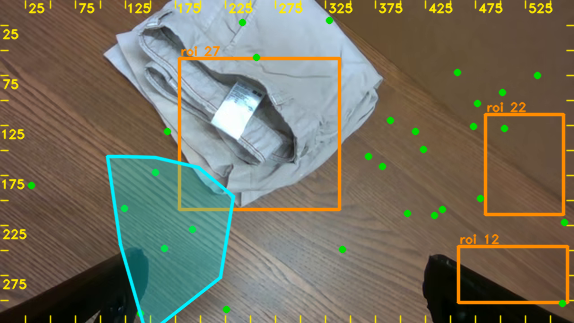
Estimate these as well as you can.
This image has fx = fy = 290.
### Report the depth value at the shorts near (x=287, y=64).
~370 mm

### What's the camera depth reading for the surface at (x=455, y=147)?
~490 mm

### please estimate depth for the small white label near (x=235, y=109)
~334 mm

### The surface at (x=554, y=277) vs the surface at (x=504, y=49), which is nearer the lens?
the surface at (x=504, y=49)

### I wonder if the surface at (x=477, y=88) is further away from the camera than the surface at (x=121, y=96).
yes

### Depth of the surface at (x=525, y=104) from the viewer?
~427 mm

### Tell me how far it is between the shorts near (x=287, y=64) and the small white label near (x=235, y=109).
~94 mm

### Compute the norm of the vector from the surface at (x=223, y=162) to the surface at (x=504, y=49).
~399 mm

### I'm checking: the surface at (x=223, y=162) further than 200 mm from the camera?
yes

